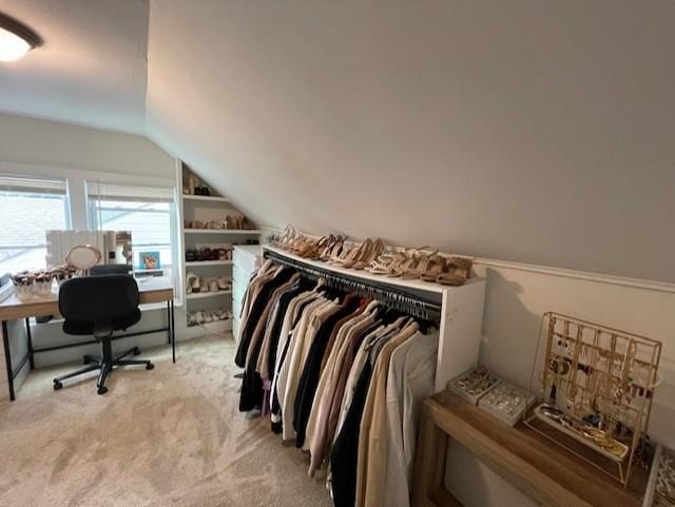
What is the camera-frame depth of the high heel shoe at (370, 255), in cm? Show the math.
Opposite edges: (379, 238), (356, 269)
Physical size parallel to the image plane: about 22.7 cm
Apparent size = sqrt((379 - 356)^2 + (269 - 238)^2) = 39 px
Focal length: about 280 px
Distance = focal length * physical size / apparent size = 280 * 22.7 / 39 = 163.0 cm
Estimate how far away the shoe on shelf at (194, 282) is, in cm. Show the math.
Opposite edges: (191, 272), (191, 293)
Physical size parallel to the image plane: about 24.5 cm
Apparent size = 293 - 272 = 21 px
Distance = focal length * physical size / apparent size = 280 * 24.5 / 21 = 326.7 cm
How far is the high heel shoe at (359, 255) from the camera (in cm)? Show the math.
Opposite edges: (371, 239), (344, 267)
Physical size parallel to the image plane: about 22.9 cm
Apparent size = sqrt((371 - 344)^2 + (267 - 239)^2) = 39 px
Distance = focal length * physical size / apparent size = 280 * 22.9 / 39 = 164.4 cm
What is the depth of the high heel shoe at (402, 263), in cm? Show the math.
Opposite edges: (406, 249), (406, 277)
Physical size parallel to the image plane: about 13.8 cm
Apparent size = 277 - 249 = 28 px
Distance = focal length * physical size / apparent size = 280 * 13.8 / 28 = 138.0 cm
